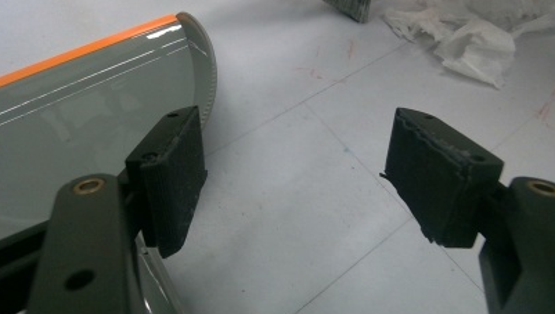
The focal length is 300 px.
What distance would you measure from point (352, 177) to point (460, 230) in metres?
0.085

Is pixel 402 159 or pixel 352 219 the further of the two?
pixel 352 219

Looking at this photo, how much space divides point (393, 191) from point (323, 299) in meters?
0.068

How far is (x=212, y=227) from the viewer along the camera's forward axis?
152 mm

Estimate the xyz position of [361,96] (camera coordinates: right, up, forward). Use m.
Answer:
(0.055, 0.039, 0.194)

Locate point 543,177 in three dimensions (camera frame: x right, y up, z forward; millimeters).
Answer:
(148, -12, 165)

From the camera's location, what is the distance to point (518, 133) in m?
0.180

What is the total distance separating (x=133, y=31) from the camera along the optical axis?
215 mm

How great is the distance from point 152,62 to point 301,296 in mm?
173

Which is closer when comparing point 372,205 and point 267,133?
point 372,205

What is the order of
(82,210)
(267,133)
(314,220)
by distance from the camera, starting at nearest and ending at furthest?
(82,210)
(314,220)
(267,133)

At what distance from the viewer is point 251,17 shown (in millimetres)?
231

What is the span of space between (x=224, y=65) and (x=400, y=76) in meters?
0.120

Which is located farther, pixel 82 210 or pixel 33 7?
pixel 33 7

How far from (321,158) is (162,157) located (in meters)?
0.110

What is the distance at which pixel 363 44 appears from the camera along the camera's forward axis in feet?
0.710

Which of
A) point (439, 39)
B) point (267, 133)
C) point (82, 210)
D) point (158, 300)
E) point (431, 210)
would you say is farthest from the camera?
point (439, 39)

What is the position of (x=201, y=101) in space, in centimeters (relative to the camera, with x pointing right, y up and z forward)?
(-4.6, 3.4, 18.3)

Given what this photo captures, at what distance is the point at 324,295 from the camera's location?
137mm

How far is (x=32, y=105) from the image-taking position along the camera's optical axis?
0.604 feet

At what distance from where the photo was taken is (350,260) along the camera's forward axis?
0.475ft

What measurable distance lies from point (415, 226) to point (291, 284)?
0.070 metres

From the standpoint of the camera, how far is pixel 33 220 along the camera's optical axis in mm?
150
